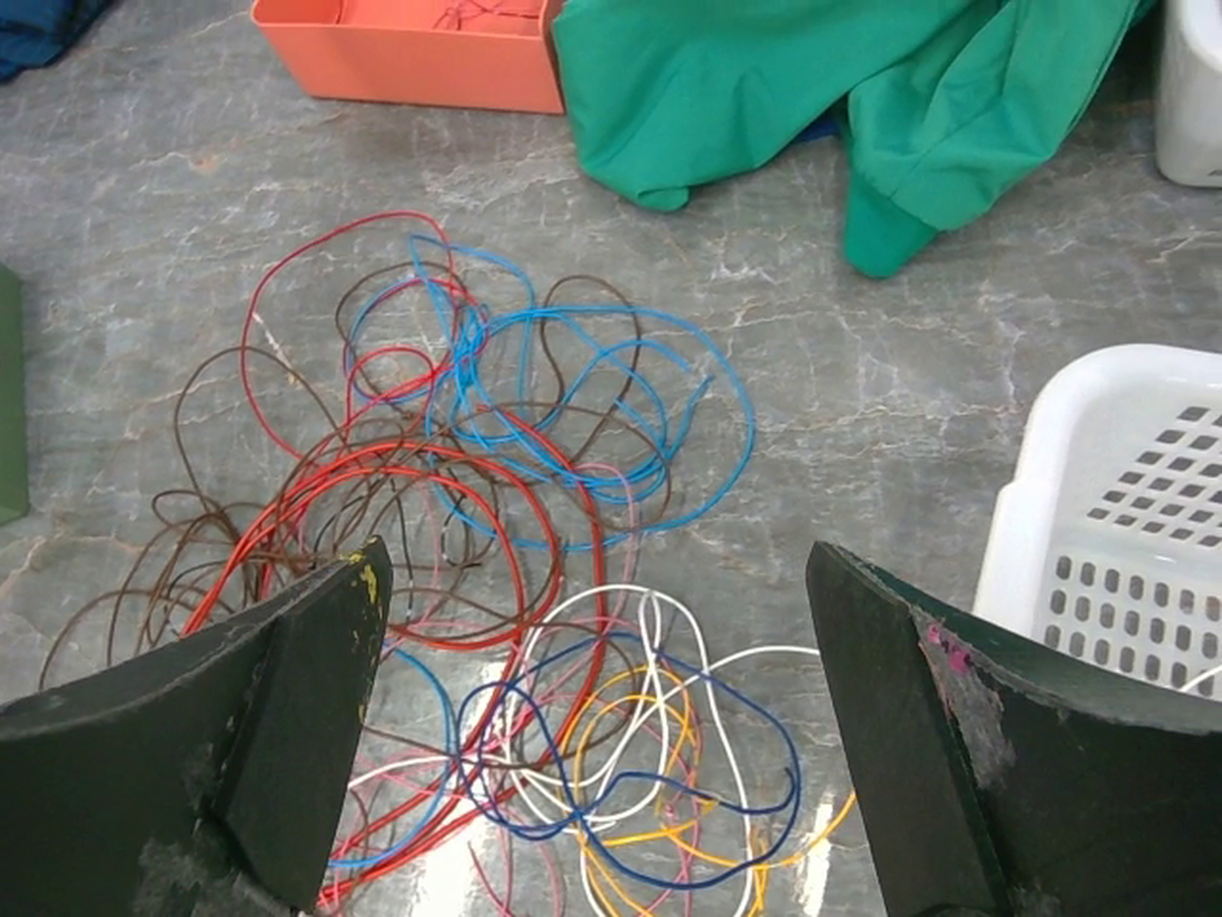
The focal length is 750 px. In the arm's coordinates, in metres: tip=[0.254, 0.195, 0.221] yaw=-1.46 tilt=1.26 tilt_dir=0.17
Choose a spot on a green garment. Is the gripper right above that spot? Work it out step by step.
Green garment: at (684, 90)
Where the gripper would land: (685, 675)
Offset right in the picture ≈ 0.019 m
Offset up in the picture ≈ 0.290 m
Picture right, in the arm's axes = (cos(yaw), sin(yaw)) = (cos(-1.46), sin(-1.46)) = (0.111, -0.994)
Picture up, in the arm's axes = (-sin(yaw), cos(yaw)) = (0.994, 0.111)
Move = offset right × picture right + offset up × picture up = 0.019 × (0.111, -0.994) + 0.290 × (0.994, 0.111) = (0.290, 0.013) m
New position = tip + move = (0.254, 0.195) + (0.290, 0.013) = (0.544, 0.208) m
Length of the move = √(0.290² + 0.013²) = 0.290 m
Lined up (within 0.02 m)? 0.290 ≥ 0.02, so no
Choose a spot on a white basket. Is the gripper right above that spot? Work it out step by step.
White basket: at (1104, 539)
Where the gripper would land: (685, 675)
Offset right in the picture ≈ 0.184 m
Offset up in the picture ≈ 0.049 m
Picture right, in the arm's axes = (cos(yaw), sin(yaw)) = (cos(-1.46), sin(-1.46)) = (0.111, -0.994)
Picture up, in the arm's axes = (-sin(yaw), cos(yaw)) = (0.994, 0.111)
Move = offset right × picture right + offset up × picture up = 0.184 × (0.111, -0.994) + 0.049 × (0.994, 0.111) = (0.069, -0.177) m
New position = tip + move = (0.254, 0.195) + (0.069, -0.177) = (0.323, 0.018) m
Length of the move = √(0.069² + (-0.177)²) = 0.190 m
Lined up (within 0.02 m)? 0.190 ≥ 0.02, so no
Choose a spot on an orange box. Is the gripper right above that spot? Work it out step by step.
Orange box: at (422, 52)
Where the gripper would land: (685, 675)
Offset right in the picture ≈ -0.133 m
Offset up in the picture ≈ 0.354 m
Picture right, in the arm's axes = (cos(yaw), sin(yaw)) = (cos(-1.46), sin(-1.46)) = (0.111, -0.994)
Picture up, in the arm's axes = (-sin(yaw), cos(yaw)) = (0.994, 0.111)
Move = offset right × picture right + offset up × picture up = -0.133 × (0.111, -0.994) + 0.354 × (0.994, 0.111) = (0.337, 0.171) m
New position = tip + move = (0.254, 0.195) + (0.337, 0.171) = (0.591, 0.366) m
Length of the move = √(0.337² + 0.171²) = 0.378 m
Lined up (within 0.02 m)? 0.378 ≥ 0.02, so no
